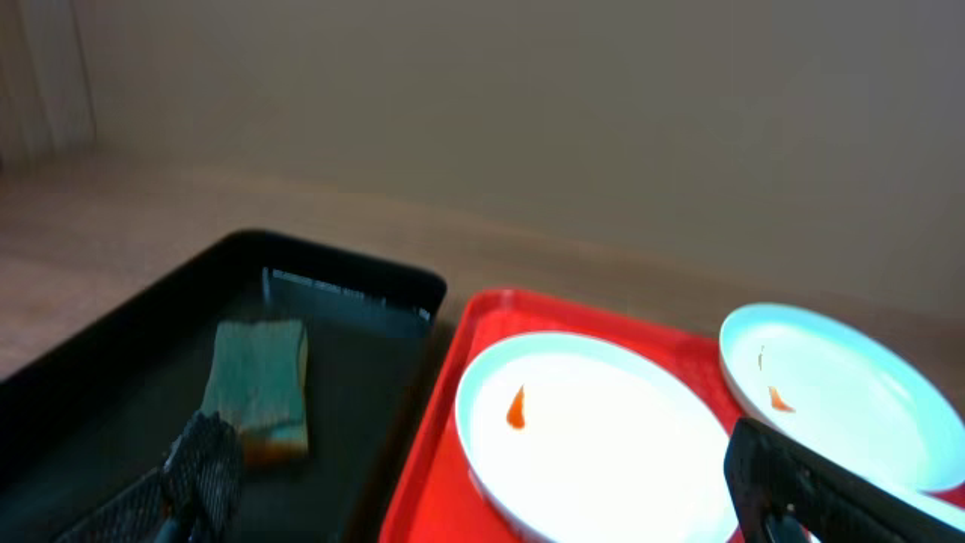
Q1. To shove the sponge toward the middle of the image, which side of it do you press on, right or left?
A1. left

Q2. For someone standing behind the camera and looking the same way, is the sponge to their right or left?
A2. left

